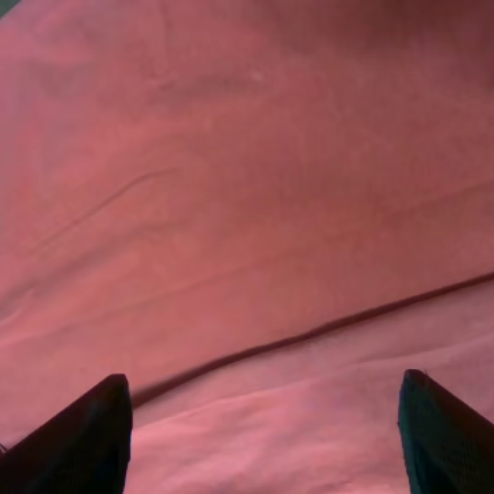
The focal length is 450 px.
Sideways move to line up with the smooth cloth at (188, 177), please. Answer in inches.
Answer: 1.5 in left.
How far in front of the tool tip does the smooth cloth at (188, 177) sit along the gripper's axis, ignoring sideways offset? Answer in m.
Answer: 0.154 m.
